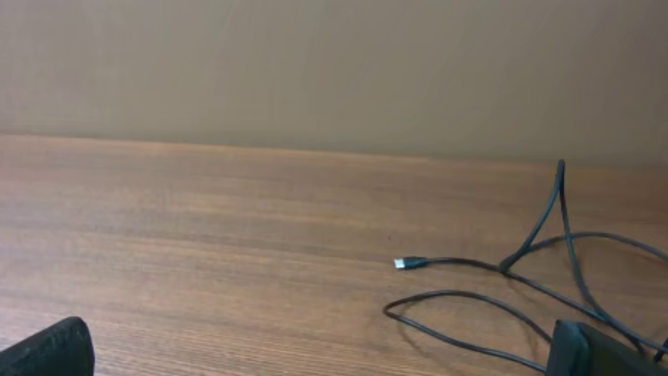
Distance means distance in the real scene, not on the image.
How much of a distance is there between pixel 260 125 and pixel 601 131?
43.4cm

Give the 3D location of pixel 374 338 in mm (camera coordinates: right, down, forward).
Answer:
(29, 107, 351)

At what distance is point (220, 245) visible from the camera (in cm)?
45.6

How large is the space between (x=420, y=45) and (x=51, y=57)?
51.6cm

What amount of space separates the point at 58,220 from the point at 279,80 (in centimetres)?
30.6

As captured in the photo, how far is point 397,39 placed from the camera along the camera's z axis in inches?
22.61

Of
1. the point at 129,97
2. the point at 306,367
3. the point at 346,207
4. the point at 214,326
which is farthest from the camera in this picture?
the point at 129,97

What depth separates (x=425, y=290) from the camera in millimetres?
394

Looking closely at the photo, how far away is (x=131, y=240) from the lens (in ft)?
1.538

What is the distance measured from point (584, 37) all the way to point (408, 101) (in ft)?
0.688

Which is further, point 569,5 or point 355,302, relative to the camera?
point 569,5

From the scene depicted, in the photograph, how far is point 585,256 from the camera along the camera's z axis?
0.430 metres

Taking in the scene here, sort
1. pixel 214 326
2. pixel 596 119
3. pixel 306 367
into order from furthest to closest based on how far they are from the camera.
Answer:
pixel 596 119 → pixel 214 326 → pixel 306 367

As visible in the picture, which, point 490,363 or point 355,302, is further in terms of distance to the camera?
point 355,302

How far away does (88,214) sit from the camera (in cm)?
51.1

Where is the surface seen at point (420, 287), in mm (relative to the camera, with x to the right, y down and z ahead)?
(71, 81, 398)

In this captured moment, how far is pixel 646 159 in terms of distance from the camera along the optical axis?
1.935ft

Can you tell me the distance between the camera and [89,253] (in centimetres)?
45.0

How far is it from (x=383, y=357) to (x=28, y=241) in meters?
0.366

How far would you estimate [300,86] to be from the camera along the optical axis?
24.59 inches

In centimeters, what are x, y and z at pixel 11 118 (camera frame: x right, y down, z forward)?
(-50.0, -10.8, 73.0)

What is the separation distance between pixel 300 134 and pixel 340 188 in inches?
5.35

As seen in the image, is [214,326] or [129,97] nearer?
[214,326]
